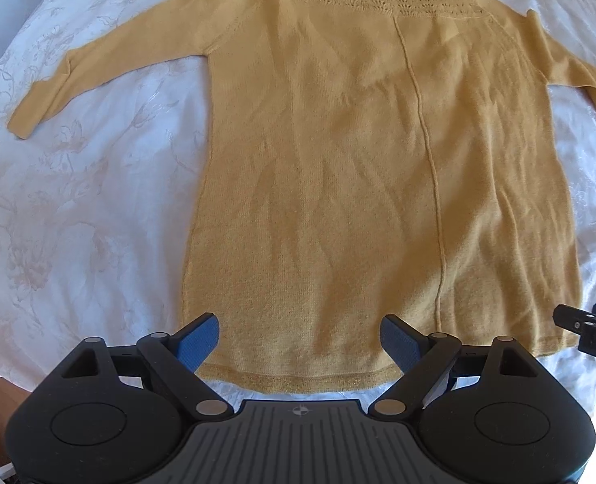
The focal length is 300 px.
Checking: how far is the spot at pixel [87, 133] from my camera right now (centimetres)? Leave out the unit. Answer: 26.2
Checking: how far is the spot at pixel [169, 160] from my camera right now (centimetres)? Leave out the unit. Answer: 25.4
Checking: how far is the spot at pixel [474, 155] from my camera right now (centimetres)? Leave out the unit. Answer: 23.6
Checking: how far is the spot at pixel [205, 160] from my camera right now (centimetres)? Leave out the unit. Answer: 25.4
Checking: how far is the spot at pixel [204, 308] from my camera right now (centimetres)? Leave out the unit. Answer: 23.0
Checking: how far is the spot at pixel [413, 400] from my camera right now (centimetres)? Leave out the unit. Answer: 6.2
